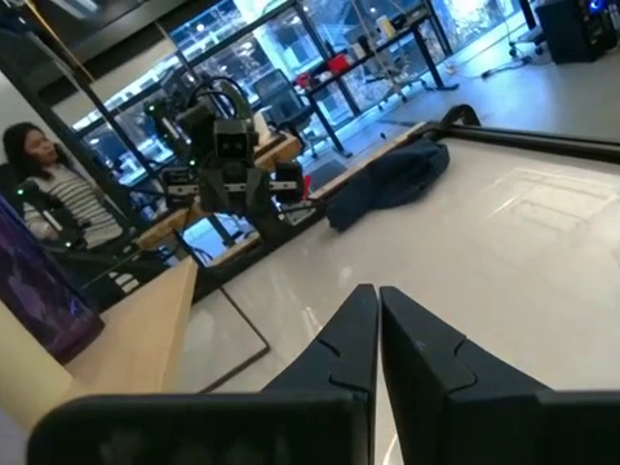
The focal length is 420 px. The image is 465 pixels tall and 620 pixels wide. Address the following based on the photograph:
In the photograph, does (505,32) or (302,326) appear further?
(505,32)

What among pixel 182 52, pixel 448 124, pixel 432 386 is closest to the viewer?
pixel 432 386

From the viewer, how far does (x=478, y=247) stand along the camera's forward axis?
0.439 meters

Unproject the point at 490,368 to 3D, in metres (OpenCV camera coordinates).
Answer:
(0.028, 0.021, 0.062)

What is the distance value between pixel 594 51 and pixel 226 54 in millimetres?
3209

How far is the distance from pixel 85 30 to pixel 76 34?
0.306 feet

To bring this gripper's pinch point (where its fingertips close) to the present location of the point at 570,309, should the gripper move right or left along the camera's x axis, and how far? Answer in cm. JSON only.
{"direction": "right", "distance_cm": 18.1}

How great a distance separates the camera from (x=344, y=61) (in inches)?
165.99

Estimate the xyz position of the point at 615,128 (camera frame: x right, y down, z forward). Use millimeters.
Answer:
(1654, -563, 2115)

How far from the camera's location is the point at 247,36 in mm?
4100

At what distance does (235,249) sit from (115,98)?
13.034 feet

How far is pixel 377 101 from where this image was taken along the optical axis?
4362mm

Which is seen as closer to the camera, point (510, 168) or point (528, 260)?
point (528, 260)

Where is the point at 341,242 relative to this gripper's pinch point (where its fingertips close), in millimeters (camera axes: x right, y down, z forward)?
(31, -3, 548)

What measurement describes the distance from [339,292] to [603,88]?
2.959m

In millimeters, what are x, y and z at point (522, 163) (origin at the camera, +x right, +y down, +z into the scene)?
(284, -92, 535)

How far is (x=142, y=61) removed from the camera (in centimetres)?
411.0

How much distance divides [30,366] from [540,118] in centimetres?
313.1

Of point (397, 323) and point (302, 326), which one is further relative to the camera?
point (302, 326)

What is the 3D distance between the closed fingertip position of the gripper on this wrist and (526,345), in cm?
25.2

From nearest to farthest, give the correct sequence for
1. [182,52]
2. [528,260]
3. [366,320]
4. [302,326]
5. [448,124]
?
[366,320], [528,260], [302,326], [448,124], [182,52]

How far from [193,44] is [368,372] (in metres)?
4.551

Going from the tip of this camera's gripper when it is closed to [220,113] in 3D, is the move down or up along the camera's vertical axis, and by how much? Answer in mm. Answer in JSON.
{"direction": "up", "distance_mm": 187}

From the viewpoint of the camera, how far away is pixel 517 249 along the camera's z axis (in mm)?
399

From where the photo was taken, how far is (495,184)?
53.0 centimetres

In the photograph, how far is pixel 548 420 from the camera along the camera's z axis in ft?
0.110

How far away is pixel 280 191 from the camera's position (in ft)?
1.999
